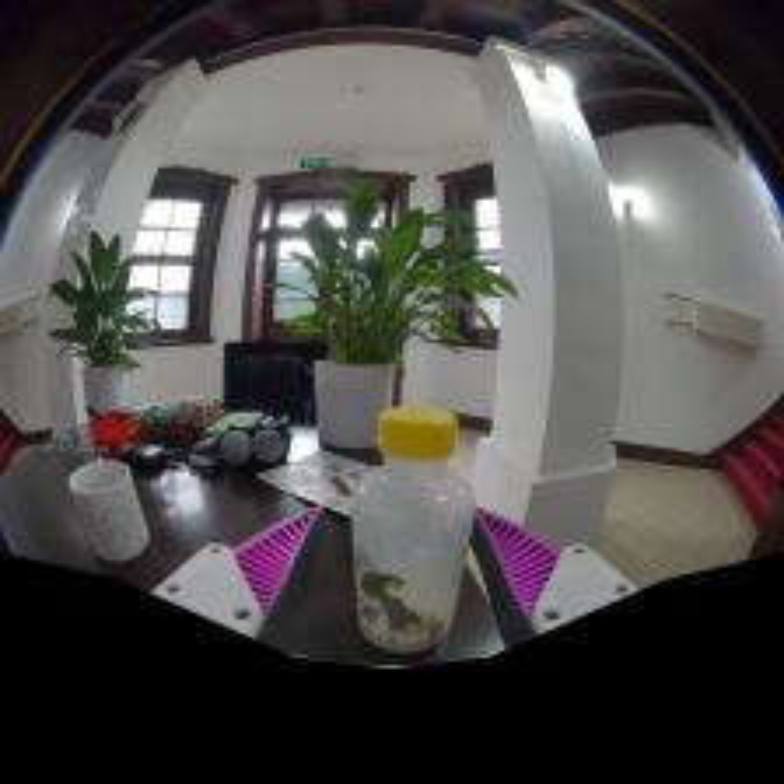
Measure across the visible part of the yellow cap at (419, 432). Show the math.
Physical span ≈ 3.7 cm
Opposite edges: (379, 432), (456, 432)
Span in the image = 456 − 379 = 77 px
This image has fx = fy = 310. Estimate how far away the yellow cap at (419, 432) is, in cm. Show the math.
Distance = focal length × physical span / span in the image = 310 × 3.7 / 77 = 14.9 cm
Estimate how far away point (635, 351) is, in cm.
200.8
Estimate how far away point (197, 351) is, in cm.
289.3
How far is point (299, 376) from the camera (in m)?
0.988
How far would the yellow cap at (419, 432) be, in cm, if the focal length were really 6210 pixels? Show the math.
Distance = focal length × physical span / span in the image = 6210 × 3.7 / 77 = 298.4 cm
